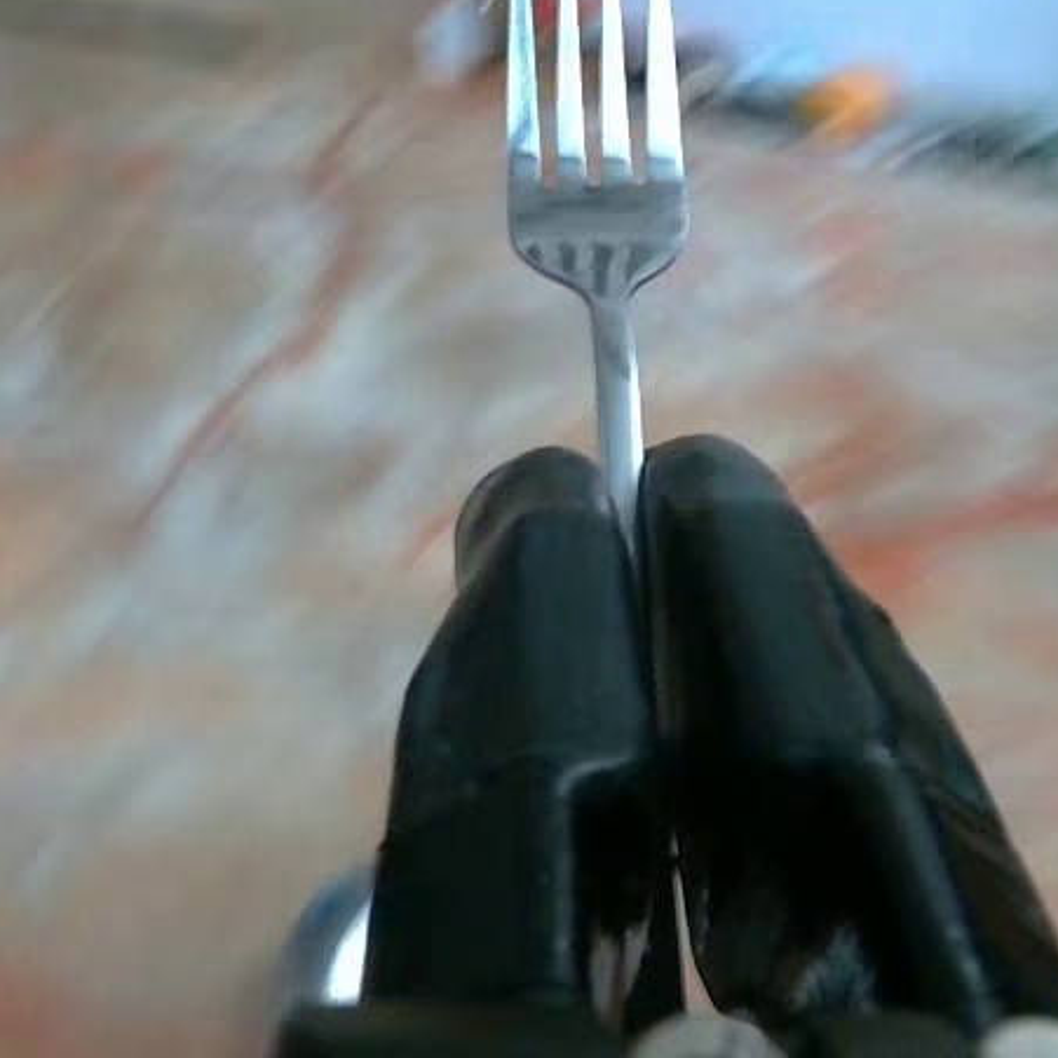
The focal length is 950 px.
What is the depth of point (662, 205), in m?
0.12
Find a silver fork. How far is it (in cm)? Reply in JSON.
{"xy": [599, 235], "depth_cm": 11.7}
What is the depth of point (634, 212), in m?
0.12
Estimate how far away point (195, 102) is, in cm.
78.3
